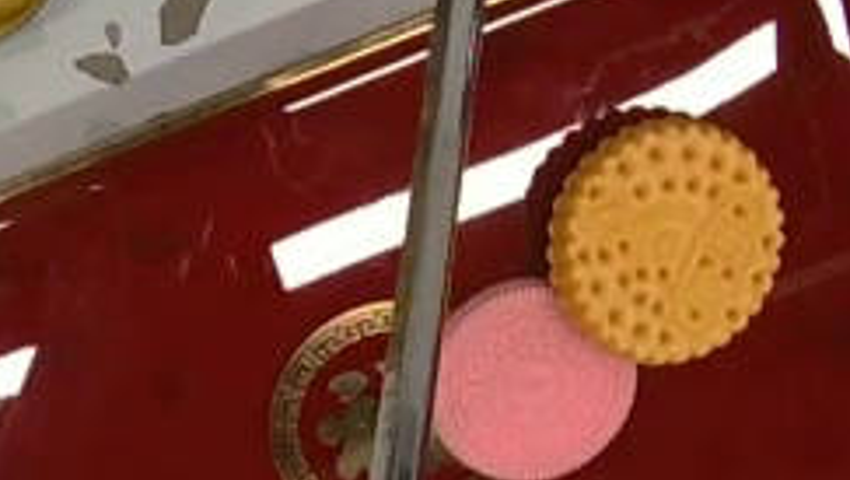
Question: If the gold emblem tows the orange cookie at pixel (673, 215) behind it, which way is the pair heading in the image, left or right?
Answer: left

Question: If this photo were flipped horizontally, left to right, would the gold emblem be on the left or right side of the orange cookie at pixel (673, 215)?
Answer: right

